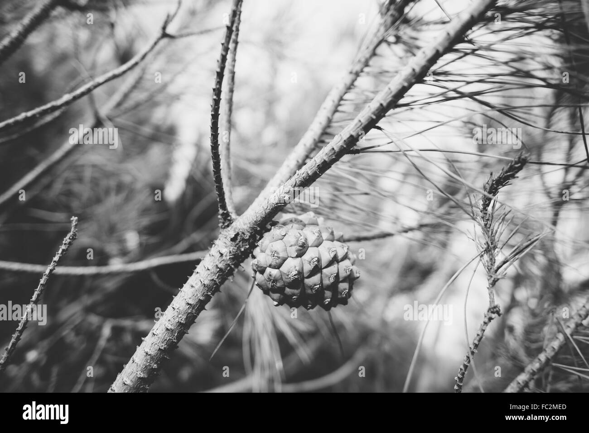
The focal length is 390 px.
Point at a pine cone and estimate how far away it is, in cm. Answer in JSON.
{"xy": [304, 264], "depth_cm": 25.3}
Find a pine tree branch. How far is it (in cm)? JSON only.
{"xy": [489, 254], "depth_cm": 24.1}
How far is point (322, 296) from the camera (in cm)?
26.3
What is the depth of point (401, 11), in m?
0.323
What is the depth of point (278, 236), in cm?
26.0
